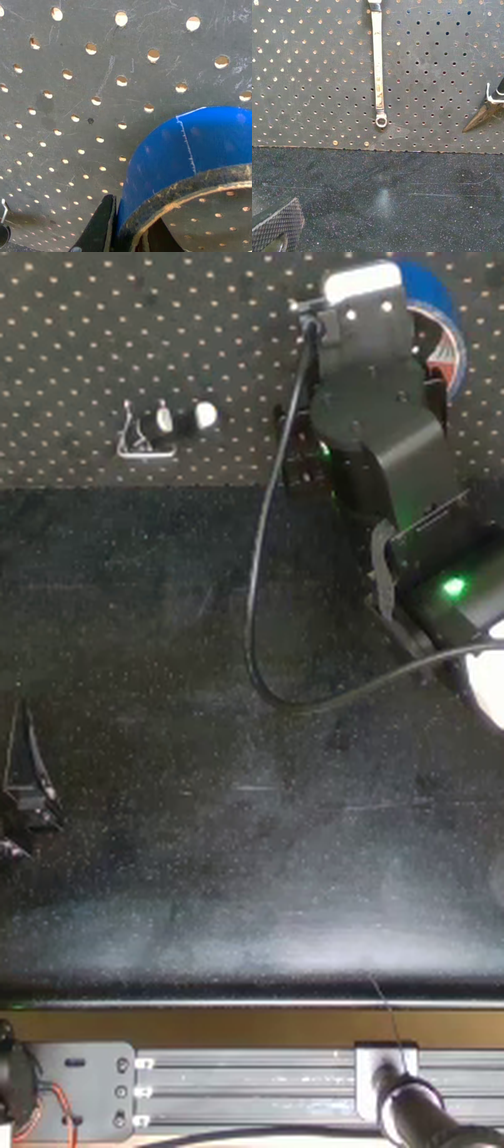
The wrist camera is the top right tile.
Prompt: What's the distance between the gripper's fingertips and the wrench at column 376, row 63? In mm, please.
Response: 253

